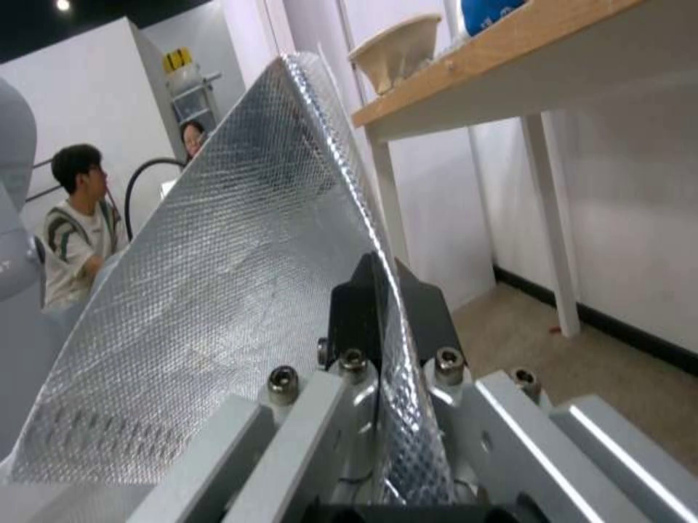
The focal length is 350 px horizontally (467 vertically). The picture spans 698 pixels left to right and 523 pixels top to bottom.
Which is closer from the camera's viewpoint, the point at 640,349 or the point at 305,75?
the point at 305,75

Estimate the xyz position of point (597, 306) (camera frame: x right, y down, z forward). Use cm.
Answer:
(77.2, 10.2, 109.7)

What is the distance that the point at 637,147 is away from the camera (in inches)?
33.09

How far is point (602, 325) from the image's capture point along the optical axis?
1092 millimetres

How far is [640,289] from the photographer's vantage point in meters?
0.94

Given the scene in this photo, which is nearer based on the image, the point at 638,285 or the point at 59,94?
the point at 638,285

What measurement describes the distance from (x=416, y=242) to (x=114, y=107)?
10.005 feet

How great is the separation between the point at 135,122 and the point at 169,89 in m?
0.75

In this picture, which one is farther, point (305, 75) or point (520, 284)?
point (520, 284)

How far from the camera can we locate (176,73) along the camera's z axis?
3831mm

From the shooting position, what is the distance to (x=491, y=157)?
4.607 feet

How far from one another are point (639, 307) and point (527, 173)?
0.46 m

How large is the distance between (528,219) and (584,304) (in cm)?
29.1

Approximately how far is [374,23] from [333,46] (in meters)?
0.16

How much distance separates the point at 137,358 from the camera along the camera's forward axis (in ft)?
0.53

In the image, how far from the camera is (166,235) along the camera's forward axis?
0.16m

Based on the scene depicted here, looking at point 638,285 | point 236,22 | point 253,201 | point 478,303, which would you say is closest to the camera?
point 253,201

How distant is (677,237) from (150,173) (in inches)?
142.60

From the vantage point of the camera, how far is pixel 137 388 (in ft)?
0.53

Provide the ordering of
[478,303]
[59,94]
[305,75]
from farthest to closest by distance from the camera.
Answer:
[59,94]
[478,303]
[305,75]

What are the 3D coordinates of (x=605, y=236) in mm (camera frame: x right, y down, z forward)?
(726, -57, 999)

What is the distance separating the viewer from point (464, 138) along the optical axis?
4.673 ft

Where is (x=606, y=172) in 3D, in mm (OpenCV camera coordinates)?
(685, -181, 936)
